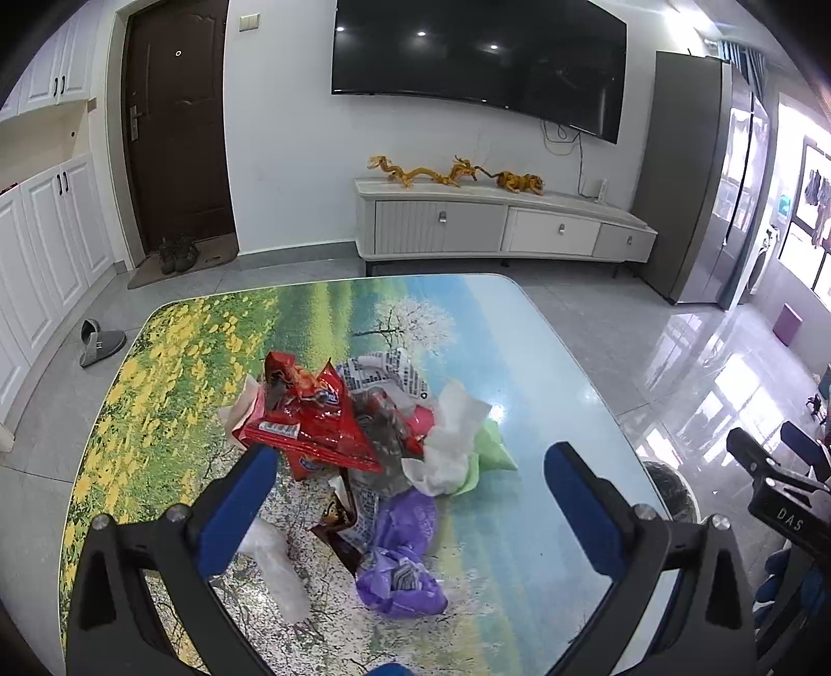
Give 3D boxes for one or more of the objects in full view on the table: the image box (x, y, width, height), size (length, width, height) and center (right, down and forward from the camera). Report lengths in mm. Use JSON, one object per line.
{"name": "purple plastic wrapper", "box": [356, 488, 92, 131], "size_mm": [81, 49, 50], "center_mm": [-9, 135, 164]}

